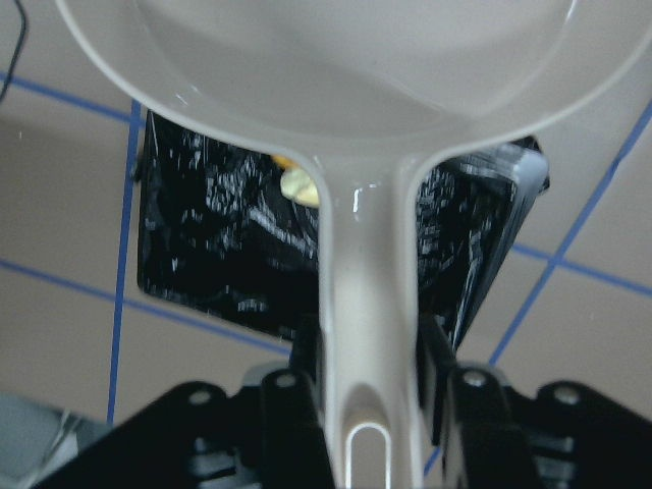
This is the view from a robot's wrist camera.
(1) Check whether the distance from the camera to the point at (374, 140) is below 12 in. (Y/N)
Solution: Y
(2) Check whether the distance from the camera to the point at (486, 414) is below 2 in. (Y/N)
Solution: N
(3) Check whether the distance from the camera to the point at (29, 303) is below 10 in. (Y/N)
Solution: N
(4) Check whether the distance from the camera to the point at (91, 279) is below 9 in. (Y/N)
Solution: N
